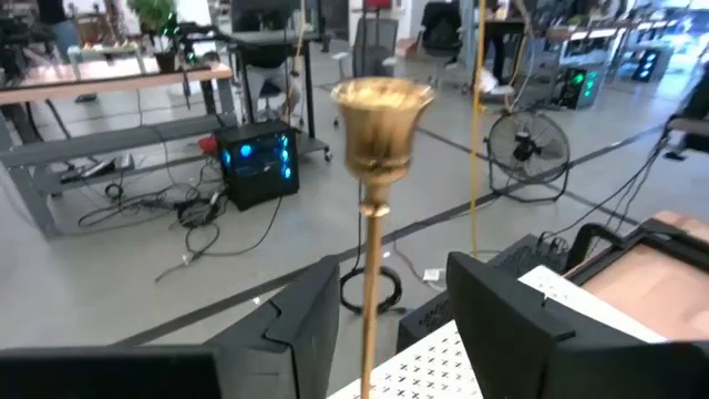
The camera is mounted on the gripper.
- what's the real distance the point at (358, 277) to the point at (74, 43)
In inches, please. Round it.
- approximately 85 inches
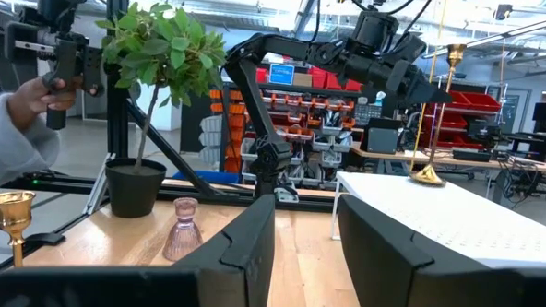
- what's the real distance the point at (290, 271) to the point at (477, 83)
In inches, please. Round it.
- approximately 223 inches
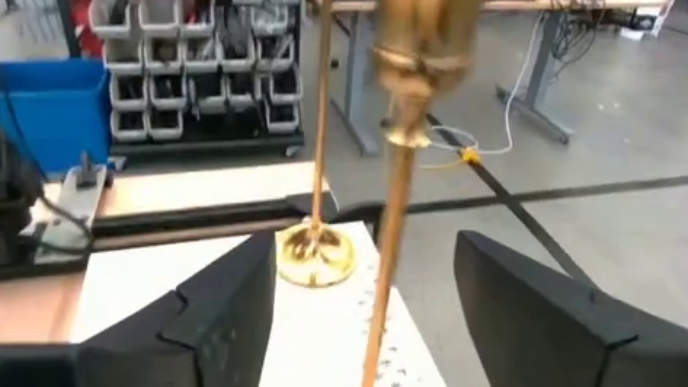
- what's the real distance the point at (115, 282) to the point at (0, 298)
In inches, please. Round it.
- approximately 10 inches
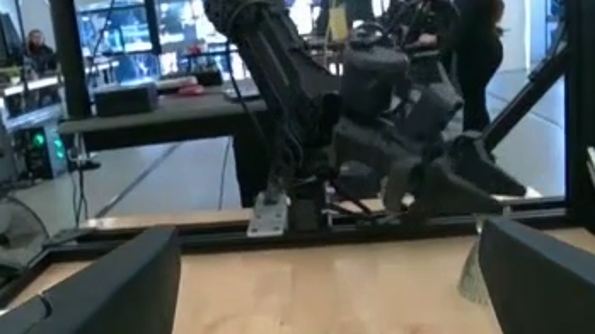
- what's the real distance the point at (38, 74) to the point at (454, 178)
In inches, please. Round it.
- approximately 213 inches
